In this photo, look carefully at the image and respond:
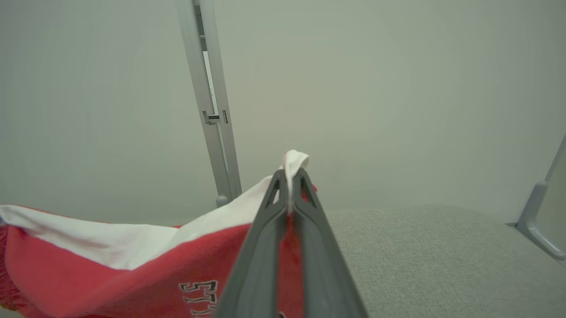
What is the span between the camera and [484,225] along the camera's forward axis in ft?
1.092

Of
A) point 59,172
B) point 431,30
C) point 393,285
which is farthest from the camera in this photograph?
point 59,172

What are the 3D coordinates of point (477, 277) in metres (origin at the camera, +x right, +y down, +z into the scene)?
(0.226, 0.139, 0.243)

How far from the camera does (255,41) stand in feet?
1.670

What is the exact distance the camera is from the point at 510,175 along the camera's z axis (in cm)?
63.7

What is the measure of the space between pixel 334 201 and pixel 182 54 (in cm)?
58.0

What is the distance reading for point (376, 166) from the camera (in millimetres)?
630

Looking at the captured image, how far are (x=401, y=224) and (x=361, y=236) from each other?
77mm

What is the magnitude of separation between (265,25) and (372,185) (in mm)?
520

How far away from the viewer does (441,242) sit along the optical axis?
0.298 meters

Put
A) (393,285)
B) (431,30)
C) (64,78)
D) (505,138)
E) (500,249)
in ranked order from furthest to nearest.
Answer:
1. (505,138)
2. (64,78)
3. (431,30)
4. (500,249)
5. (393,285)

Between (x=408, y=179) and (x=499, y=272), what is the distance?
1.383ft

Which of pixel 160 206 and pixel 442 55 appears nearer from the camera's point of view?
pixel 442 55

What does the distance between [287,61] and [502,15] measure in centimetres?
51.7

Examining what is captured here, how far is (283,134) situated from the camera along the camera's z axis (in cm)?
59.7

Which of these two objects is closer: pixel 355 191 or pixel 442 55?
pixel 442 55

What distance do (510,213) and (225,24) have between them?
3.393 feet

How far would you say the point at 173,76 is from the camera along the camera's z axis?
54.0cm

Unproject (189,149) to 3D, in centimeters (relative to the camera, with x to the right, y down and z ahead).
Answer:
(-26.7, -2.3, 61.7)

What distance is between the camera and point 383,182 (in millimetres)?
651

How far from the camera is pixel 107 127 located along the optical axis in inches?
23.33

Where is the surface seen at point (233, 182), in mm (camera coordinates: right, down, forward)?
(-151, 74, 661)

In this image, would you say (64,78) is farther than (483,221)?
Yes
